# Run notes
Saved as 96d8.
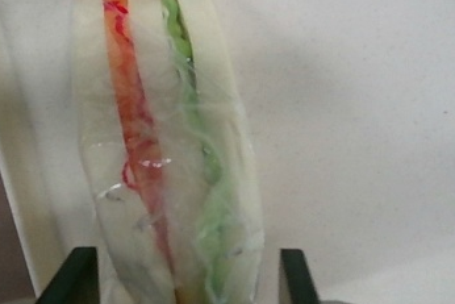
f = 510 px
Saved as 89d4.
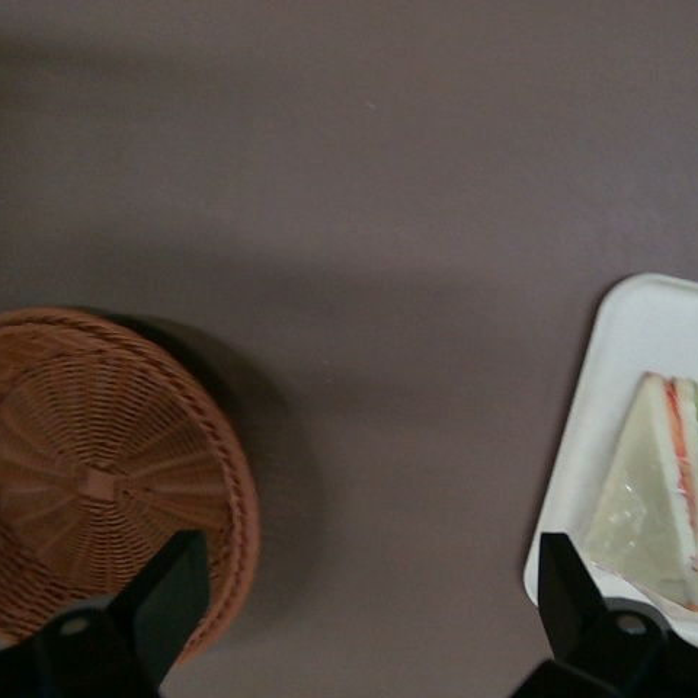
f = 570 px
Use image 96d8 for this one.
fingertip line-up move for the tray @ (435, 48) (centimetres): right by 9.2; up by 6.9
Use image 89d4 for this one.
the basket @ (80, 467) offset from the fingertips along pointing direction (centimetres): 27.8
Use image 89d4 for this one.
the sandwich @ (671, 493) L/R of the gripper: right
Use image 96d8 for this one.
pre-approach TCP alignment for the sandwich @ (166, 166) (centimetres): left by 0.6; up by 3.7
